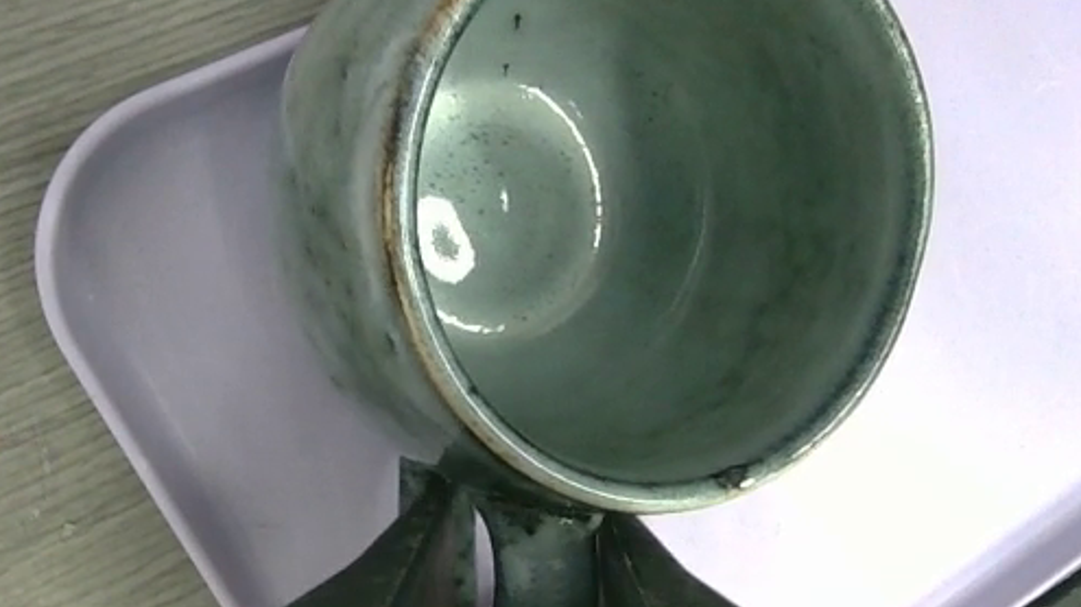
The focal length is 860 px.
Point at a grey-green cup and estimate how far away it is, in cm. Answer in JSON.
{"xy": [610, 149], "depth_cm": 16.7}
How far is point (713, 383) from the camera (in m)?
0.15
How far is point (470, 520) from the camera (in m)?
0.13
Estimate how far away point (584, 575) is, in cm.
13.0
